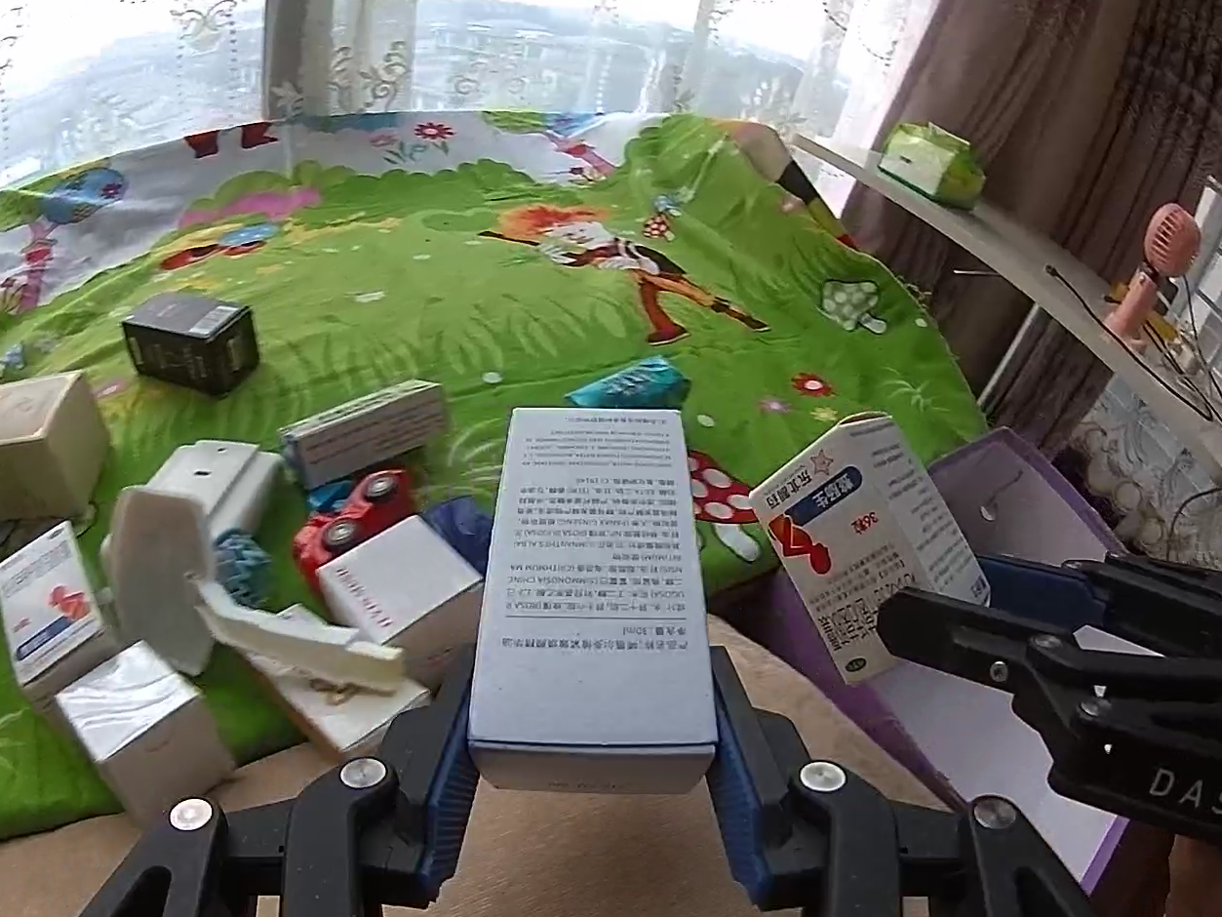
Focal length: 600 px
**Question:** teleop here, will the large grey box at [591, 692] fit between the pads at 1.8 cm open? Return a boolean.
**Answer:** False

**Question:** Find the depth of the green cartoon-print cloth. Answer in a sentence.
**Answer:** I'd estimate 44.1 cm.

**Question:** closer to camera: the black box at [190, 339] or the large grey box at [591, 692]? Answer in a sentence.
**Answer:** The large grey box is closer.

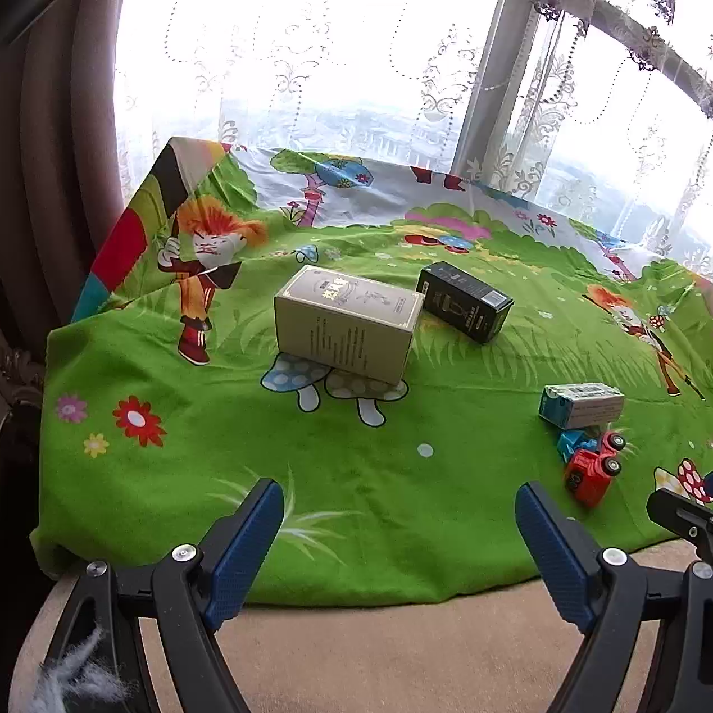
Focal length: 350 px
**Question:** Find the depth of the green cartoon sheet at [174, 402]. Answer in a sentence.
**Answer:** I'd estimate 18.4 cm.

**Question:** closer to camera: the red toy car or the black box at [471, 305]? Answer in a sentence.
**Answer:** The red toy car is closer.

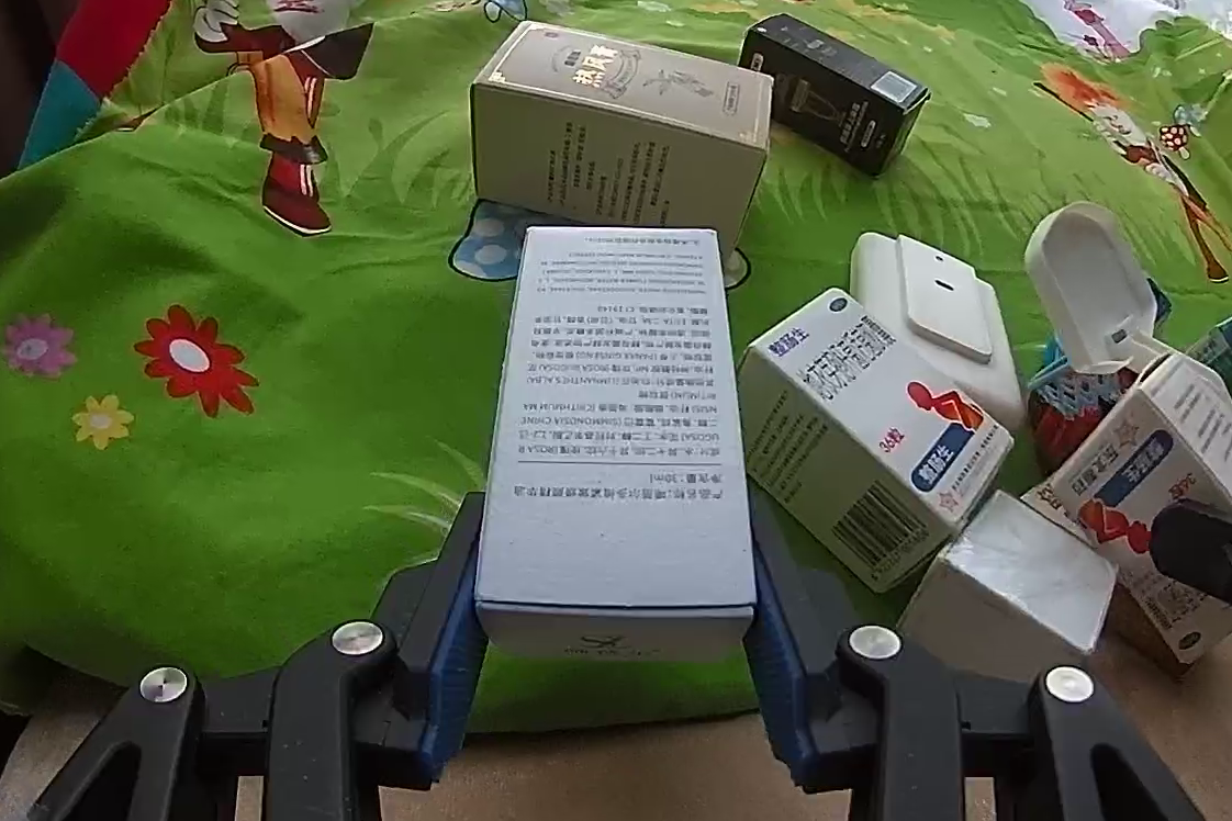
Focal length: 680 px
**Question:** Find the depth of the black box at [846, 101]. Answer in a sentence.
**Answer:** I'd estimate 27.4 cm.

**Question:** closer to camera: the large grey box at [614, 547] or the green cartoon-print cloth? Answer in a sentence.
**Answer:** The large grey box is closer.

